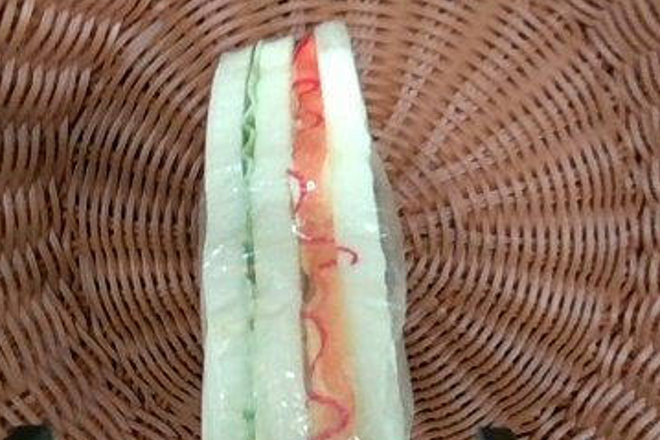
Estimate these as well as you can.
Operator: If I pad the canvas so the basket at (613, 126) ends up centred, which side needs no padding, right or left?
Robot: Left
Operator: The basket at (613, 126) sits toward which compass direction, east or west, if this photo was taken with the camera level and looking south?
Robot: West
